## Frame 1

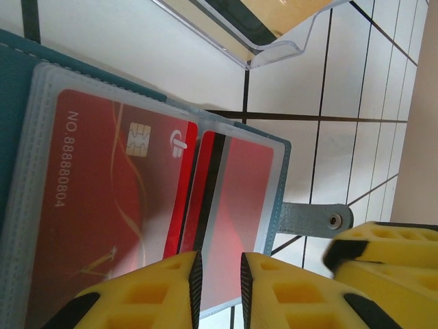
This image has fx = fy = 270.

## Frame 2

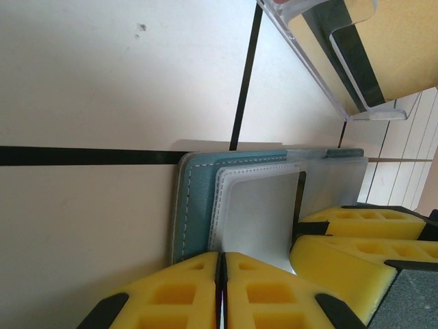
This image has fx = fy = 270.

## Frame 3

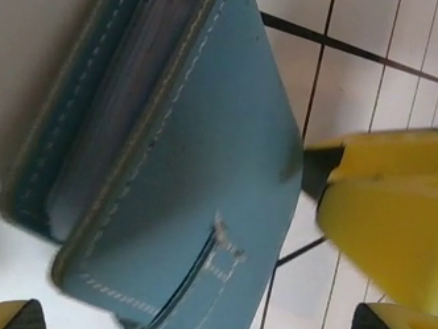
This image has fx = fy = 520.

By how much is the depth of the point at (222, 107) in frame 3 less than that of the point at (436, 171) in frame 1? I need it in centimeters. 42.4 centimetres
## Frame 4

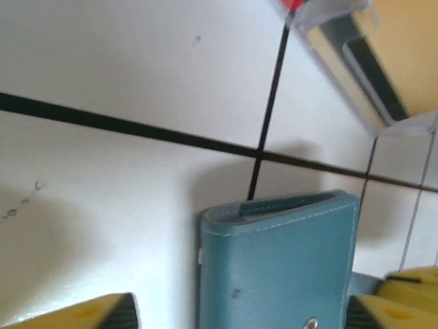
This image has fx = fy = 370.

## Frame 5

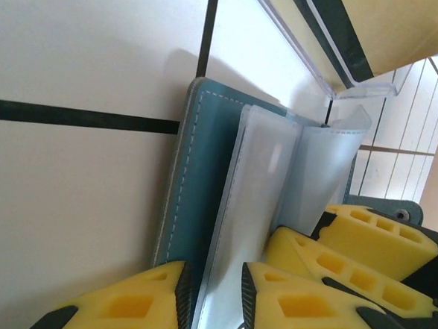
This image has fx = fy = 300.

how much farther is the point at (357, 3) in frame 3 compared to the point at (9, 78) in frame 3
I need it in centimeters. 14.5 centimetres
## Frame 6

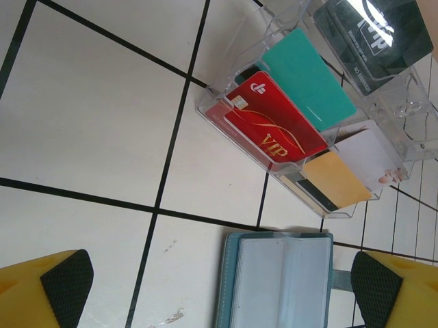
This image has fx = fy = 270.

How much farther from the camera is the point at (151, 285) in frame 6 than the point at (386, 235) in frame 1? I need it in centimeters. 4.6 centimetres
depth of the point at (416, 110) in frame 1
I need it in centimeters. 53.2 centimetres
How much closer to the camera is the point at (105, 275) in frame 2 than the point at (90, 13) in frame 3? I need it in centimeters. 3.2 centimetres
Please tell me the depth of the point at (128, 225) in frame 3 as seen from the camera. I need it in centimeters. 9.1 centimetres
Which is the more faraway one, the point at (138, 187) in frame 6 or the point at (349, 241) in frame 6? the point at (349, 241) in frame 6
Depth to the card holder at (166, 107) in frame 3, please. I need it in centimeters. 9.1 centimetres
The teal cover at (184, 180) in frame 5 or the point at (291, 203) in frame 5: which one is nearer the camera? the teal cover at (184, 180) in frame 5
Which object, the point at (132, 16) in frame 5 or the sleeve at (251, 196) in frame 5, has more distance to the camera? the sleeve at (251, 196) in frame 5
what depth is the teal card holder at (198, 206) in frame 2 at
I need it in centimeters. 8.6 centimetres
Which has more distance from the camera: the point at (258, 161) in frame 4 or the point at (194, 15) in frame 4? the point at (258, 161) in frame 4
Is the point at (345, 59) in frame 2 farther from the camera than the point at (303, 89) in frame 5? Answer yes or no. no
